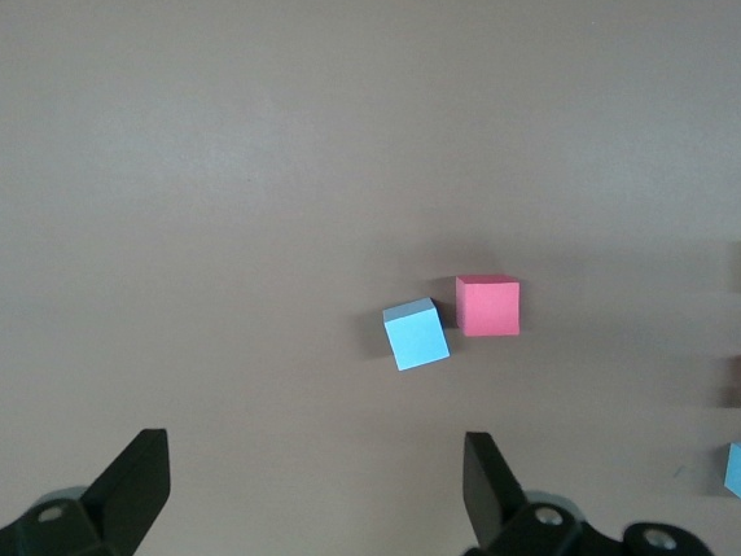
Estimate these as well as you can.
Is the pink block near [486, 297] sitting left or right of the fingertips? Tell me briefly.
Right for the pink block near [486, 297].
Should the end effector go left or right so it's aligned with the blue block near [413, 324]? Answer in a sentence.
Pretty sure it's right.
How far in front of the tool tip does the pink block near [486, 297] sit along the tool axis, ignoring sideways offset? Tell me briefly.
Roughly 39.0 cm ahead of the tips.
